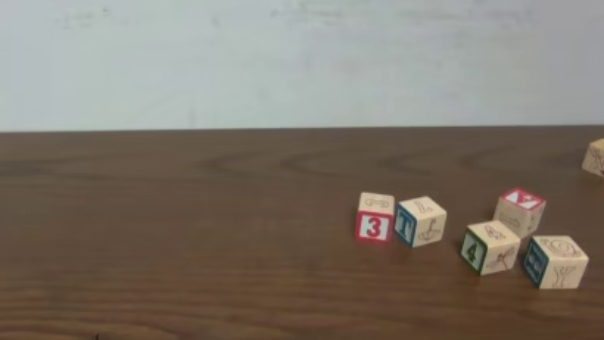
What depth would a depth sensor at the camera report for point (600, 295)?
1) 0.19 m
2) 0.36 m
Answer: 2
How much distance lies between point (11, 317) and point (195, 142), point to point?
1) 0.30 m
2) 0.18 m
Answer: 1
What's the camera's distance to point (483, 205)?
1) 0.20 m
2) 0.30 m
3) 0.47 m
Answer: 3
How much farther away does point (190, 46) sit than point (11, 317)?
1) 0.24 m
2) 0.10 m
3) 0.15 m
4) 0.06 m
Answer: 1
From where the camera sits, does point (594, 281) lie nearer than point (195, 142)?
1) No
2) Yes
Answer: 2
